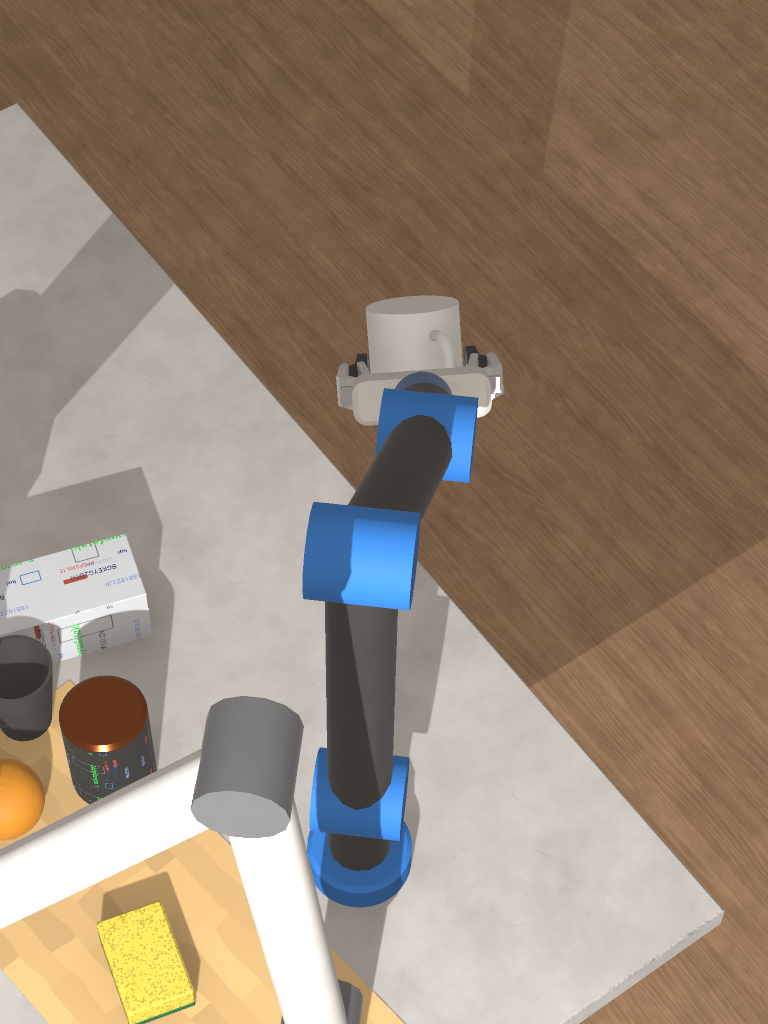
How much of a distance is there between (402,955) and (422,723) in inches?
8.75

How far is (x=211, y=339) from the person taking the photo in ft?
7.123

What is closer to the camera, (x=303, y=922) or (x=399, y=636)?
(x=303, y=922)

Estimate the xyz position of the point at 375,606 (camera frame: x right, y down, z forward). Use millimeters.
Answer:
(-6, 64, 1461)

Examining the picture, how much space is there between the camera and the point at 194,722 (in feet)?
6.276

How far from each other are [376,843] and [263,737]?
55.1 centimetres

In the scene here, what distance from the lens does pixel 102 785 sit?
1819 millimetres

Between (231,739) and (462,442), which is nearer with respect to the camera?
(231,739)

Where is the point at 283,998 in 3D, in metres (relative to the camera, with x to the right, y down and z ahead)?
(-0.069, 0.334, 1.477)

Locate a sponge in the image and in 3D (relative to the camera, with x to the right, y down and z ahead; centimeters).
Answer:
(146, 963), at (-19.3, 36.7, 174.7)

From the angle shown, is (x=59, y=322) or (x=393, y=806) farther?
(x=59, y=322)

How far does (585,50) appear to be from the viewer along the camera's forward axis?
3.482 m

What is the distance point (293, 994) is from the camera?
1.461 metres

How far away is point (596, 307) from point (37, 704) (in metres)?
1.524

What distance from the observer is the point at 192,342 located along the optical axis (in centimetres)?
216.9

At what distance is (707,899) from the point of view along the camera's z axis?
1.819 metres

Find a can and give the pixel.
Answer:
(106, 736)

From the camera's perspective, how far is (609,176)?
3.318 meters

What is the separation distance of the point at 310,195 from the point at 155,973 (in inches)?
69.64
